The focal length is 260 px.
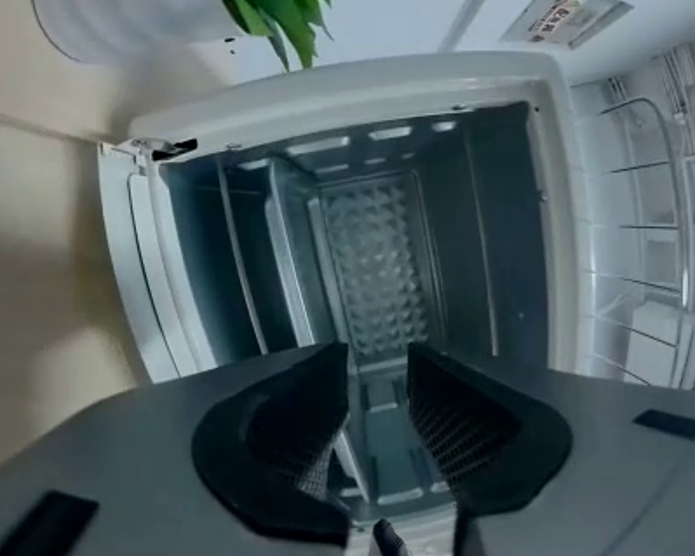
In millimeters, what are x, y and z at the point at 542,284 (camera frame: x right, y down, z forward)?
(125, 11, 147)

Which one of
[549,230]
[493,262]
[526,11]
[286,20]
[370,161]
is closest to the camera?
[286,20]

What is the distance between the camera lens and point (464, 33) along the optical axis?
708 millimetres

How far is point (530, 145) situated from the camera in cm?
11.8

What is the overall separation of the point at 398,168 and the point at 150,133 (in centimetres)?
28.3

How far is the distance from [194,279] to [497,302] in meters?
0.23

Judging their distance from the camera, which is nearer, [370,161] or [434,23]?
[370,161]

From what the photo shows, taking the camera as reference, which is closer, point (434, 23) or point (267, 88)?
point (267, 88)

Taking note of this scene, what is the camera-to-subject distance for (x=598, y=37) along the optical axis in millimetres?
593

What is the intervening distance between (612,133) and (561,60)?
899mm

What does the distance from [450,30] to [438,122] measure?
1.20 metres

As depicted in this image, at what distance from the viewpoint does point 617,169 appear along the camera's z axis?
1.28 meters

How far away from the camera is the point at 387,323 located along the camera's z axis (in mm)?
416

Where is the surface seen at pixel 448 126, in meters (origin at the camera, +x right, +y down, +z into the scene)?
(0.066, -0.097, 0.143)

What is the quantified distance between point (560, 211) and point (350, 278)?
11.59 inches

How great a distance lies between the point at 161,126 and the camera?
0.347 feet

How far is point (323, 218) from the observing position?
35.6 centimetres

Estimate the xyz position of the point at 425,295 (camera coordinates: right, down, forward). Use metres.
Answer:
(0.119, 0.030, 0.400)

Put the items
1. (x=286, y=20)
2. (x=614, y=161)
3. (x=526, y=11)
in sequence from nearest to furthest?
(x=286, y=20)
(x=526, y=11)
(x=614, y=161)

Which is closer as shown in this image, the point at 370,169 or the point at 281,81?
the point at 281,81

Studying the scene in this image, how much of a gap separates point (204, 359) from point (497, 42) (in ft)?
4.79

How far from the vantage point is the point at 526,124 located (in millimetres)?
113

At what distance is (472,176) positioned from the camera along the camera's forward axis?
0.19 meters
